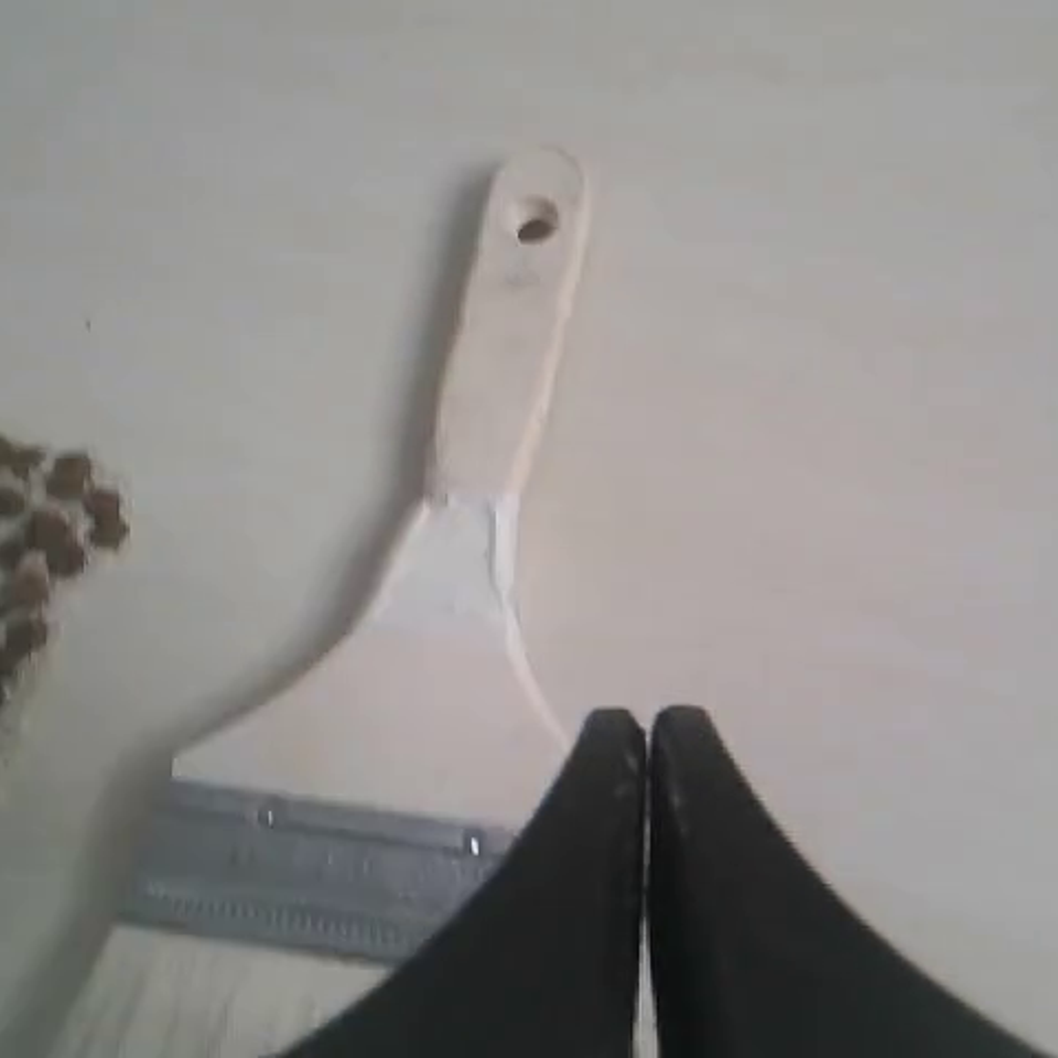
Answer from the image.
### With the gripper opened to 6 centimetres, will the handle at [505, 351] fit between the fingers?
yes

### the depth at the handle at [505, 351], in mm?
~261 millimetres

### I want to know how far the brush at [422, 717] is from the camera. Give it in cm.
~23.0 centimetres

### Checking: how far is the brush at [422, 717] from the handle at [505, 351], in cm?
~8.8 centimetres

